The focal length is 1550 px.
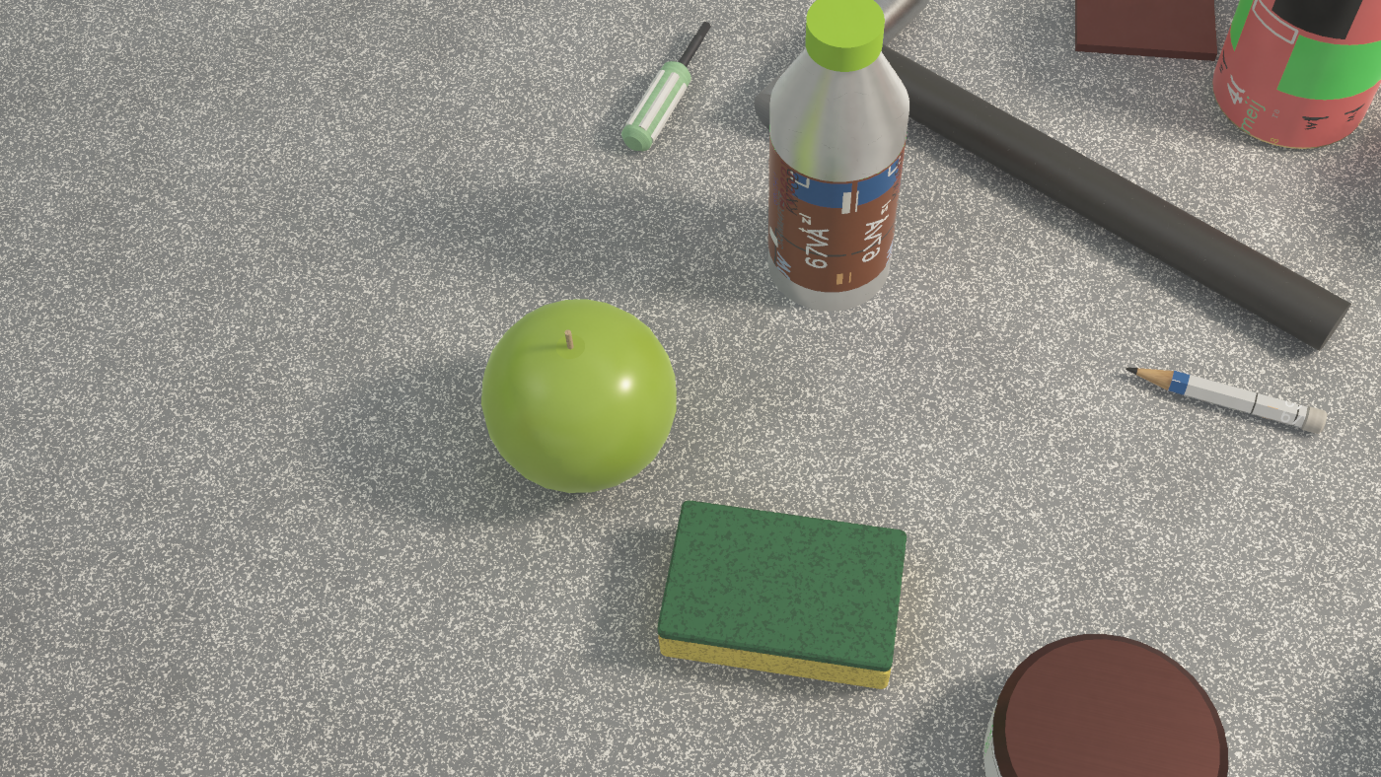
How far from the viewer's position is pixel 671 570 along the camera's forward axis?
0.62 metres

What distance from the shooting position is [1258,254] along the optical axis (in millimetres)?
691

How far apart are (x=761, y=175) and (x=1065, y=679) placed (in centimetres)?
29.7

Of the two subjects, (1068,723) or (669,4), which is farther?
(669,4)

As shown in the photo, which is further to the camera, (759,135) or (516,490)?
(759,135)

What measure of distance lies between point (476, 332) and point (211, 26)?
253 mm

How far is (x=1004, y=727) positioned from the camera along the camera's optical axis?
0.57 m

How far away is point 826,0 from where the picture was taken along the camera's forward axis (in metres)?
0.60

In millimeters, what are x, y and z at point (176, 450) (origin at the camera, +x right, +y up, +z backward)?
(-227, -27, -685)

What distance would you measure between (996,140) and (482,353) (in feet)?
0.86

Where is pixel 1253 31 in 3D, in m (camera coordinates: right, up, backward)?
(0.259, 0.165, -0.715)

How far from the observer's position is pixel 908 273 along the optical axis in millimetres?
722

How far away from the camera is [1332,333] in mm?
689

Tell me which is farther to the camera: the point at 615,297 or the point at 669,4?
the point at 669,4

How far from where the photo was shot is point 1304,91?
71.6 cm

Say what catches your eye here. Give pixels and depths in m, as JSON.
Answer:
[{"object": "hammer", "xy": [1105, 196], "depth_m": 0.712}, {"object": "pencil", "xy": [1236, 398], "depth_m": 0.669}]

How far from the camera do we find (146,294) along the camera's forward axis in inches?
28.76

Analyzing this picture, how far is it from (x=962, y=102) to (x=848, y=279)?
0.387 feet
